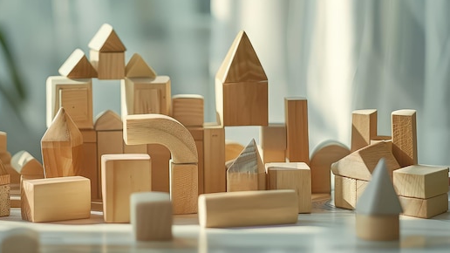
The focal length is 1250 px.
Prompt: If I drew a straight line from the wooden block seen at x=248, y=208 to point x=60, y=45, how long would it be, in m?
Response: 0.410 metres

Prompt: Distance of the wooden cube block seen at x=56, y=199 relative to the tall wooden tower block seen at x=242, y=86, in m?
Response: 0.204 metres

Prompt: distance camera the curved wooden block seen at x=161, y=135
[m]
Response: 1.122 metres

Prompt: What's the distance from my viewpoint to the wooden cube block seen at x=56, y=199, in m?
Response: 1.119 metres

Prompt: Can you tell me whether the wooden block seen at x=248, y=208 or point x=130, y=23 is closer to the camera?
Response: The wooden block seen at x=248, y=208

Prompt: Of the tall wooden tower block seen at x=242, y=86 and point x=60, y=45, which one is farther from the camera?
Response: Point x=60, y=45

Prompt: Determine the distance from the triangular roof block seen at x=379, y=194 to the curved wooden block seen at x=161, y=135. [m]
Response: 0.209 metres

